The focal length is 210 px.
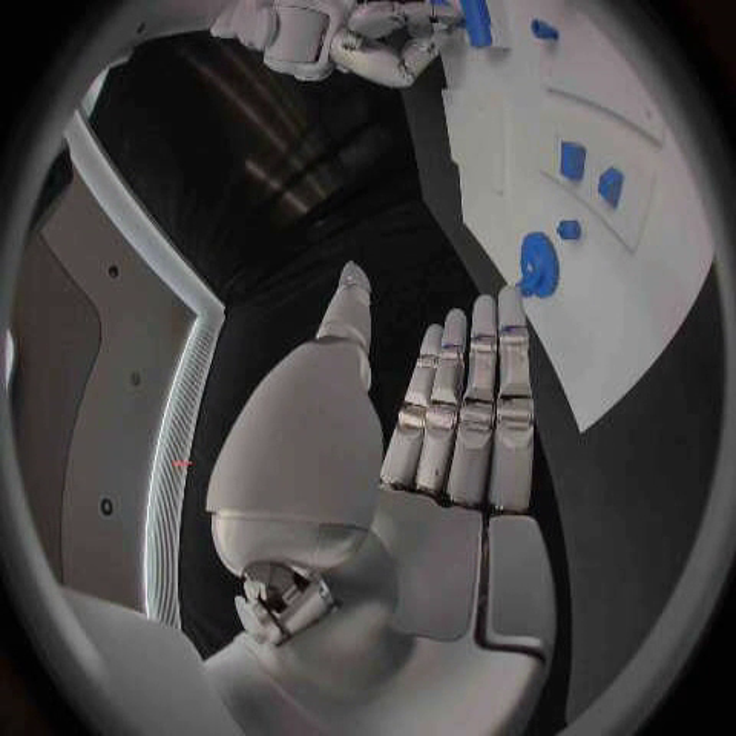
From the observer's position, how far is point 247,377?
3.516 feet

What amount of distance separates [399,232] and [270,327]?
2.805 feet

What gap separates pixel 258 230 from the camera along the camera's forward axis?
3.838 ft

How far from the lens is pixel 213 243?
118.3 cm

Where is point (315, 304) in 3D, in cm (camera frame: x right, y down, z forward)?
(-29.0, -27.2, 105.4)

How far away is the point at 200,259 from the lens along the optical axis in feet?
4.148

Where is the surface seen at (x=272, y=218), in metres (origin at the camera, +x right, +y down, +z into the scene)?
(-0.627, -0.772, 1.117)

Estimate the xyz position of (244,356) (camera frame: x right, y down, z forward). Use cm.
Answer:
(-78.7, -6.3, 116.9)

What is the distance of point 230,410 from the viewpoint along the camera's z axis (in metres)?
1.026

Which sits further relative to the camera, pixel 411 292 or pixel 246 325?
pixel 246 325

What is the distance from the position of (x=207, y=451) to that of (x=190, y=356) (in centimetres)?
63.7

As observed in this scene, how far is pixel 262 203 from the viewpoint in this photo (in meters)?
1.035

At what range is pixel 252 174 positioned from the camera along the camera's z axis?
889mm

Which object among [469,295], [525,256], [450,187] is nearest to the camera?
[525,256]

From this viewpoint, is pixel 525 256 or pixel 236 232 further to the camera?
pixel 236 232

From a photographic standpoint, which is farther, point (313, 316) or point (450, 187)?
point (313, 316)

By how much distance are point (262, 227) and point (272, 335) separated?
2.014ft

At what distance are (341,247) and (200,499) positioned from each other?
1.458 meters

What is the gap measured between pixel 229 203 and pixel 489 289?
58.78 inches

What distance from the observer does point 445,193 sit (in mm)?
372

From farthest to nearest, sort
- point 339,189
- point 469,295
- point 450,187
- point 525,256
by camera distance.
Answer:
1. point 339,189
2. point 469,295
3. point 450,187
4. point 525,256

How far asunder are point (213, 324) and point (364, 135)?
159.3 cm

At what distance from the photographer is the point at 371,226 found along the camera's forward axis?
1.132m
